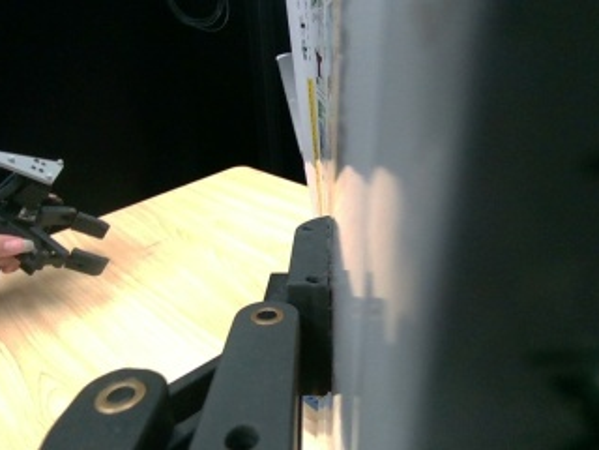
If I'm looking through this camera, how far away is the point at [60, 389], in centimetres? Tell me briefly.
The camera is separated from the point at [60, 389] by 37.9 cm.

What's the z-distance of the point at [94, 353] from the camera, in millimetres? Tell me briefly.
The camera is separated from the point at [94, 353] by 416 mm.

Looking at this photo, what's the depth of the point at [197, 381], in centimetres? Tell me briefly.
The z-distance from the camera to the point at [197, 381] is 7.9 cm.

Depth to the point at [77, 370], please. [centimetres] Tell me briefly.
In this image, the depth of the point at [77, 370] is roughly 39.8 cm.

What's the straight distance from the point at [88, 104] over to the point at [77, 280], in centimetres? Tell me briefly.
Measured point to point, the point at [88, 104] and the point at [77, 280] are 113.7 cm apart.

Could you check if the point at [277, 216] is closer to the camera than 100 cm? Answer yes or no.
yes

